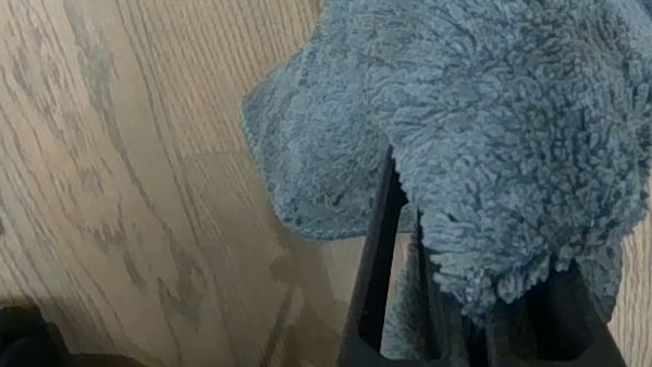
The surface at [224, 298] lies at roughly 54.5cm from the camera.
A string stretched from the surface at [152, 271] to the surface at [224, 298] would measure 5.7cm.
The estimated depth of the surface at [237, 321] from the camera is 55.2cm.
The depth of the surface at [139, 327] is 56.2cm.
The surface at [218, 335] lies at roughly 55.9cm from the camera.
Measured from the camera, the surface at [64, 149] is 50.7cm away.
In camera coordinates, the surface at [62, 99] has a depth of 49.2cm.
